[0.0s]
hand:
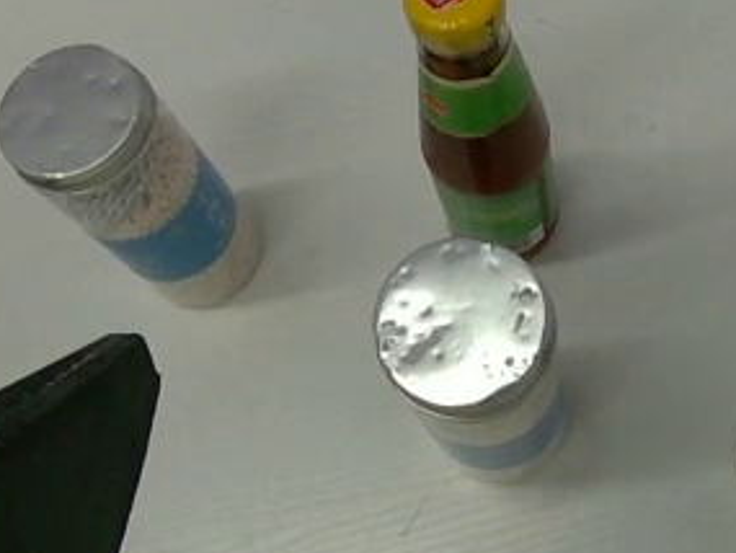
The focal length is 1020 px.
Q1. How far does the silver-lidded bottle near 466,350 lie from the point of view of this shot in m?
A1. 0.319 m.

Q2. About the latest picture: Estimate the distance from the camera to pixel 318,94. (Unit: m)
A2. 0.534 m.

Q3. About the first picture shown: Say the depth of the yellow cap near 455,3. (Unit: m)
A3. 0.315 m.

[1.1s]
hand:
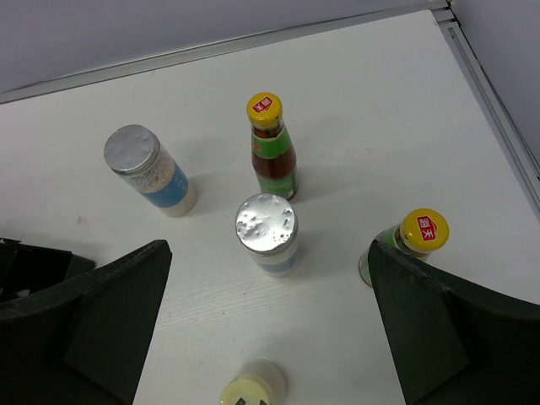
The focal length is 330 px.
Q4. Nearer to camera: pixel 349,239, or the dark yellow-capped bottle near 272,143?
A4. The dark yellow-capped bottle near 272,143.

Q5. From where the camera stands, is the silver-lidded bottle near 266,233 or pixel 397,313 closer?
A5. Pixel 397,313.

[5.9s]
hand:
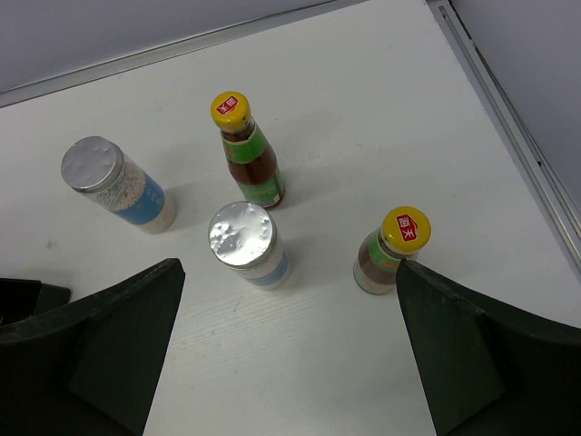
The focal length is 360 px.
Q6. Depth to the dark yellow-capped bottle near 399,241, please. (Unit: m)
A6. 0.244 m.

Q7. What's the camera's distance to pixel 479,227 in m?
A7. 0.426 m.

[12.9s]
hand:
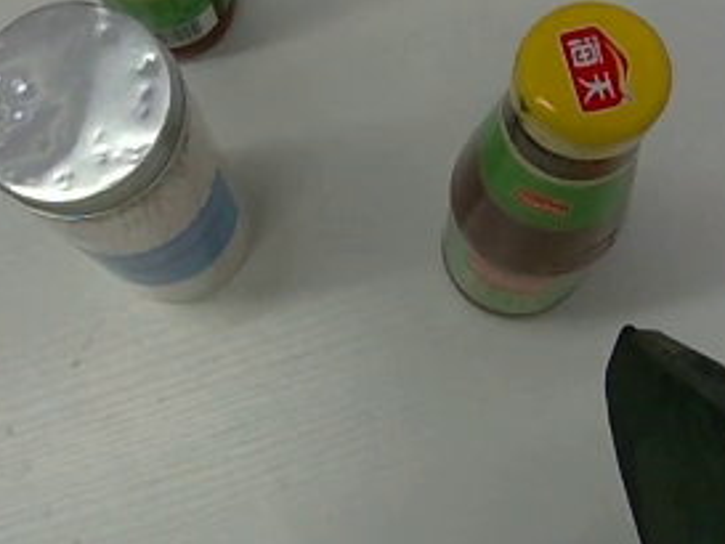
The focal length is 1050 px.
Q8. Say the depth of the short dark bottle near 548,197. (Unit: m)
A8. 0.261 m.

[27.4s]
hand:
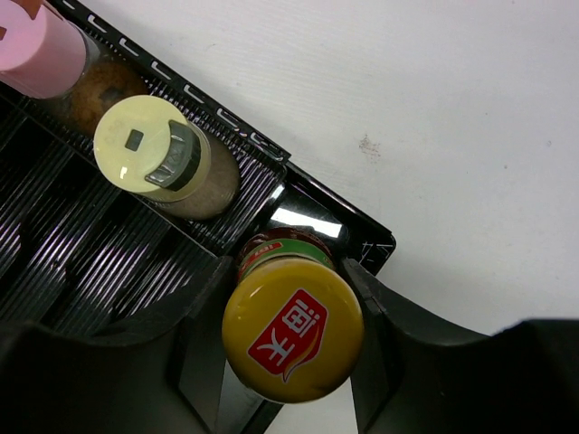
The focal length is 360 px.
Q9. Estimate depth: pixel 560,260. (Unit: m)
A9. 0.269 m.

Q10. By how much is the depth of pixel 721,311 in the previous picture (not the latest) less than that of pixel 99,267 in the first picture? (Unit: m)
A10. 0.129 m.

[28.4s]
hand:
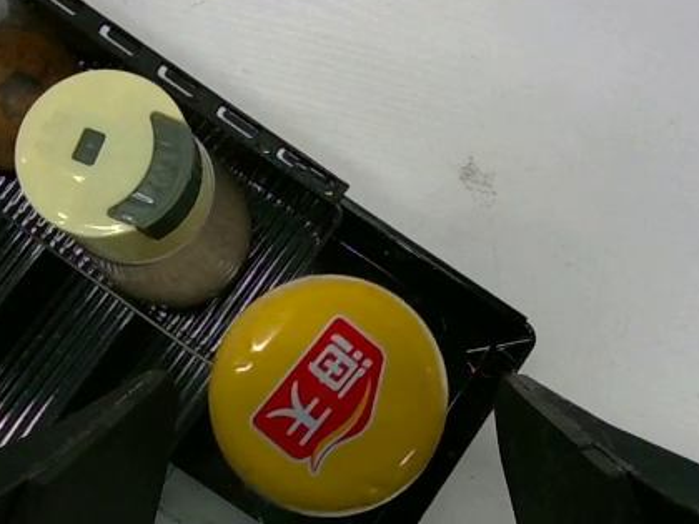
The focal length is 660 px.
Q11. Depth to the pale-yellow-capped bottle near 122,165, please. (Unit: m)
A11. 0.171 m.

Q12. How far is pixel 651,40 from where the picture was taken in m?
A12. 0.311 m.

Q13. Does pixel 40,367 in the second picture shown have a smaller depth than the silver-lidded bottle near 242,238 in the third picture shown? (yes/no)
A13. Yes.

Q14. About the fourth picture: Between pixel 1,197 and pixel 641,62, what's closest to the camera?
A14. Pixel 641,62.

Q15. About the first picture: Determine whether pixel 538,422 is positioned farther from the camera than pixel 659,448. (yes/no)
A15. No.

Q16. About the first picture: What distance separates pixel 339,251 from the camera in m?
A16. 0.501 m.

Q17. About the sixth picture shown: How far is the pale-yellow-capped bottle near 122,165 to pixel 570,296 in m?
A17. 0.198 m.

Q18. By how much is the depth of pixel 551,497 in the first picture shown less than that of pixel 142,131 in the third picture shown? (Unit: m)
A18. 0.082 m.

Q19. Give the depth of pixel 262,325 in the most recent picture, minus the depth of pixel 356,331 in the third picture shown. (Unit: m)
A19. -0.314 m.

